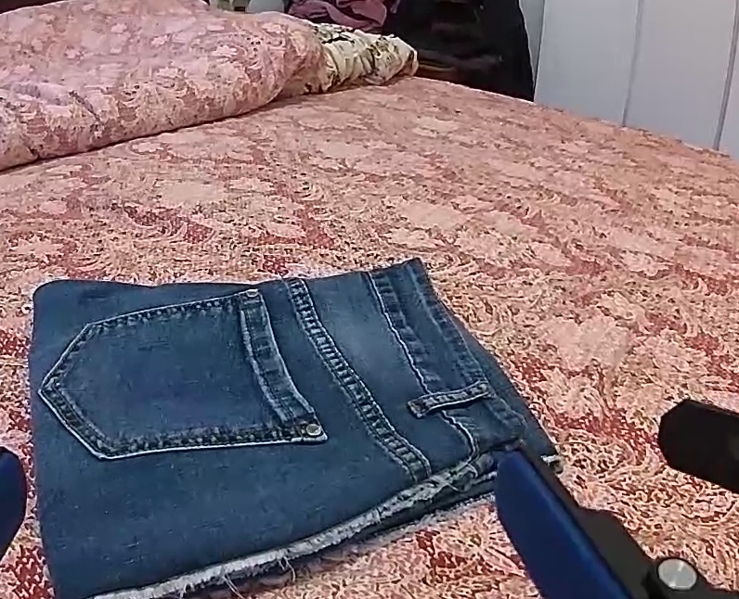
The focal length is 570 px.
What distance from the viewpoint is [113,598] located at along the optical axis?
0.195 meters

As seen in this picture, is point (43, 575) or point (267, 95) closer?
point (43, 575)

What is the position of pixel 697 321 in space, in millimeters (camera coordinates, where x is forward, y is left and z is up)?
(504, -331, -21)

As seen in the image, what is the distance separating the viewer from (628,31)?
200.8 cm

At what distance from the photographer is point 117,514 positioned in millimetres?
227

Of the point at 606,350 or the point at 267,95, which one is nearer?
the point at 606,350

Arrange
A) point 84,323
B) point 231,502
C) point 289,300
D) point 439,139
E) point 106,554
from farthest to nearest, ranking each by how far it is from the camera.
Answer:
point 439,139, point 289,300, point 84,323, point 231,502, point 106,554

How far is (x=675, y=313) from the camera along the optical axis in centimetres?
50.9

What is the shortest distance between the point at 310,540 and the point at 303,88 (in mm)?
1138

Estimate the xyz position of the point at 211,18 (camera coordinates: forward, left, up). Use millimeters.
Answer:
(1189, 346, 664)

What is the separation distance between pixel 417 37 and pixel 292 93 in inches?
50.83

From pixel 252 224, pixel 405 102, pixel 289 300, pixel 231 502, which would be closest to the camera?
pixel 231 502

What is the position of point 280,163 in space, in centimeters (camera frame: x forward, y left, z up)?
(80.6, 12.5, 19.7)

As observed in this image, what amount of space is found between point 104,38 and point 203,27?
1.073 feet

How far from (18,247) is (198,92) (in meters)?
0.564

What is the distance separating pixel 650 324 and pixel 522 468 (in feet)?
1.456

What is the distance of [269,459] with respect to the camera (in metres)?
0.274

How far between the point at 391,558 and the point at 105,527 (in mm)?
136

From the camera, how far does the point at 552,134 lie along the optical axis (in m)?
1.182

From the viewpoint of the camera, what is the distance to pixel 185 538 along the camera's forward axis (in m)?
0.226

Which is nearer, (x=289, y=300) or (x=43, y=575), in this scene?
(x=43, y=575)

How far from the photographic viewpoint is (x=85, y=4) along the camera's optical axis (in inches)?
53.92

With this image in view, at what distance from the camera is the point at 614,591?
0.073 m
